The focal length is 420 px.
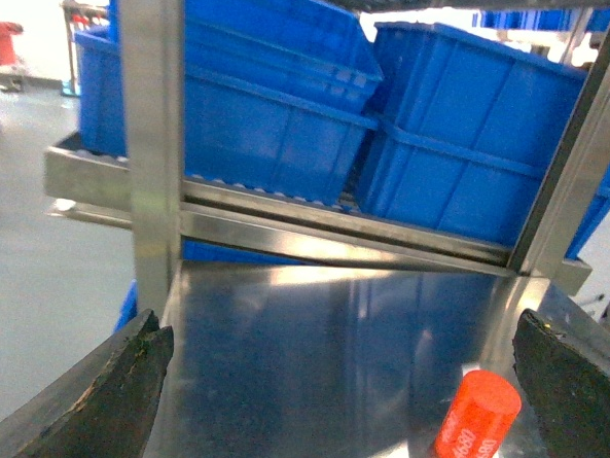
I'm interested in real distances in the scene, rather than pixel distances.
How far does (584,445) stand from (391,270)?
0.60 meters

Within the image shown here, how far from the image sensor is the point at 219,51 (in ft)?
2.06

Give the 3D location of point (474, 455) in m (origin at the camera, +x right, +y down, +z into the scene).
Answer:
(0.143, 0.192, 0.346)

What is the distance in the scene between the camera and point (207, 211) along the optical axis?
612 millimetres

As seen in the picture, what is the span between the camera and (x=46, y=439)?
6.1 cm

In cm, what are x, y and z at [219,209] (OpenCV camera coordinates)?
(-13.0, -3.0, 62.7)

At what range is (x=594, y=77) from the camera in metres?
0.59

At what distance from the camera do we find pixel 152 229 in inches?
23.11

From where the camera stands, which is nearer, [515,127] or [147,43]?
[147,43]

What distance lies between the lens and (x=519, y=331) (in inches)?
4.12

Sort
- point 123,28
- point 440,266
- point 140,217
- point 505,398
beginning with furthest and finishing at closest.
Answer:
point 440,266, point 140,217, point 123,28, point 505,398

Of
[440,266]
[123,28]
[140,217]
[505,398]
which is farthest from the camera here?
[440,266]

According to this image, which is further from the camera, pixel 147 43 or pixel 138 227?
pixel 138 227

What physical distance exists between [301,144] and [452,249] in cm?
32.1

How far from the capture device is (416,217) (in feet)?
2.42

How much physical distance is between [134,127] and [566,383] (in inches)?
21.00

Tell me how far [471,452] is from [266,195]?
1.459ft

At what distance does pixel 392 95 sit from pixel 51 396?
69.9 cm

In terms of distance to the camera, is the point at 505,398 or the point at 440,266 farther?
the point at 440,266

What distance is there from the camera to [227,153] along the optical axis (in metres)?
0.70

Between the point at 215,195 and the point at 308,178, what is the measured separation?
0.18 metres

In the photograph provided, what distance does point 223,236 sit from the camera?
0.62 meters

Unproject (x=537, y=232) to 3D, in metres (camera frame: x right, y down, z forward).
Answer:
(0.383, 0.005, 0.680)
